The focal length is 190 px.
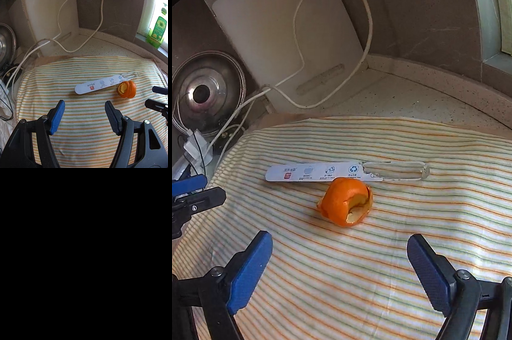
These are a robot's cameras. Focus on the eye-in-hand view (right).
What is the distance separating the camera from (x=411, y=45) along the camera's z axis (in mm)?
312

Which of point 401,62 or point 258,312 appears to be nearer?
point 258,312

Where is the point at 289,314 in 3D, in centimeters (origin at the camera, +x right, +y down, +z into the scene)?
(-5.3, 14.4, 14.6)

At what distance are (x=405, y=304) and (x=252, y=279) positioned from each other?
11.9 cm

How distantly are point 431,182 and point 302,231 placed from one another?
0.15 metres

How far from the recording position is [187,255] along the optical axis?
0.25 meters

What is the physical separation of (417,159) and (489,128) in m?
0.15

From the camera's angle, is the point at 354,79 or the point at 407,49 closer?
the point at 407,49

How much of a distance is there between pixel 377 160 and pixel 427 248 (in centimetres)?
16.0

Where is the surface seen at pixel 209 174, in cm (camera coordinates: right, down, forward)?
(-32.8, 0.7, 39.1)

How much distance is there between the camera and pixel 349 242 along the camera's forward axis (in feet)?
0.60

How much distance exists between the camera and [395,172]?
8.49 inches

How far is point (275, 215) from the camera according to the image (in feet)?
0.79

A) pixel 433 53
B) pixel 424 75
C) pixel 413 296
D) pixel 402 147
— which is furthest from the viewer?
pixel 424 75

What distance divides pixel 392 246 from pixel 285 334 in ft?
0.46

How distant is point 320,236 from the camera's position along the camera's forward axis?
199 millimetres

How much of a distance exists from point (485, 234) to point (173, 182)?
0.33m

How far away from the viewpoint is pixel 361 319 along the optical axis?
0.406 ft

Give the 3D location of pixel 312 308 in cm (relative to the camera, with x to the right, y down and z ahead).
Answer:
(-2.8, 13.0, 14.5)

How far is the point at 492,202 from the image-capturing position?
0.463 ft

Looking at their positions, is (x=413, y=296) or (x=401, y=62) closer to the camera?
(x=413, y=296)

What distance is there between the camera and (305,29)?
349mm

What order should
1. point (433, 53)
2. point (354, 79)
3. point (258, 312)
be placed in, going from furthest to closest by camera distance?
point (354, 79) > point (433, 53) > point (258, 312)
